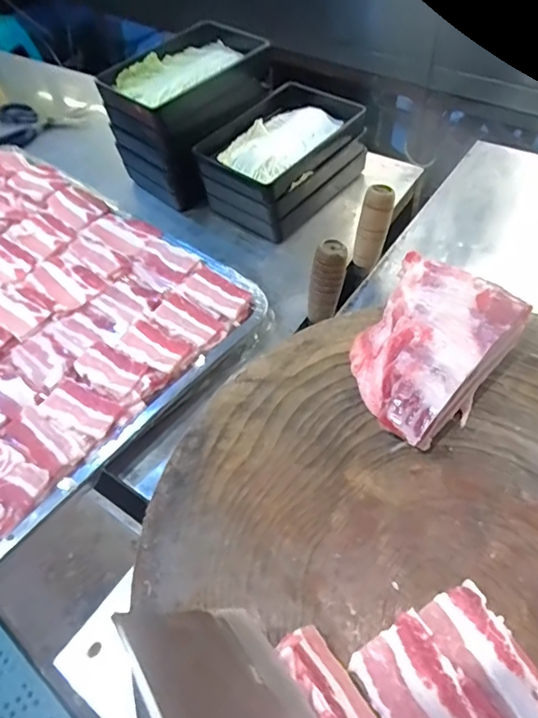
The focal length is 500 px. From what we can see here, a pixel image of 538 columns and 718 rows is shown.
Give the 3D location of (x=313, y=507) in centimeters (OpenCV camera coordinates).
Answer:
(2.9, 9.7, 33.0)

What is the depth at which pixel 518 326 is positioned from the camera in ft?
1.159

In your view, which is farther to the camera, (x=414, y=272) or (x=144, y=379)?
(x=144, y=379)

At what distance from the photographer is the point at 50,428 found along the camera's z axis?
0.456m

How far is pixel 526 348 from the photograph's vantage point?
15.21 inches

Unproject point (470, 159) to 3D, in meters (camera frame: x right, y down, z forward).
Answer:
(0.276, -0.274, 0.691)

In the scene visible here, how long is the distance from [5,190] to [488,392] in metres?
0.673

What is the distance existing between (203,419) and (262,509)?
0.081m

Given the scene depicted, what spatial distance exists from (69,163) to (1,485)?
539mm

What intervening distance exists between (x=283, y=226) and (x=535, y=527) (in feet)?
1.376

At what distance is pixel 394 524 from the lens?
1.047 ft

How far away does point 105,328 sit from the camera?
53.9 centimetres

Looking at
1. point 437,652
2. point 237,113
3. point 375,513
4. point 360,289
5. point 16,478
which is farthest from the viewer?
point 237,113

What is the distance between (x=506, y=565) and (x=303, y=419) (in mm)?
155

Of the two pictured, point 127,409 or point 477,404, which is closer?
point 477,404

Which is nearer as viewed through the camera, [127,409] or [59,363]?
[127,409]

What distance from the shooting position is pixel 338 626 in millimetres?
289

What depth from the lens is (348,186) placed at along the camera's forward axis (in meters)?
0.660

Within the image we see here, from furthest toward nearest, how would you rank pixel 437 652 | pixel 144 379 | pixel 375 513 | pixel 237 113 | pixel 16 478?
pixel 237 113
pixel 144 379
pixel 16 478
pixel 375 513
pixel 437 652

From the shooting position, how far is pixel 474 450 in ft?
1.125

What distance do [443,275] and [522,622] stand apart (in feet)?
0.762

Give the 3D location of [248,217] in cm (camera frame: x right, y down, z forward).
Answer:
(-2.6, -17.6, 62.9)

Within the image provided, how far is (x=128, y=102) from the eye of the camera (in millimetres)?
644
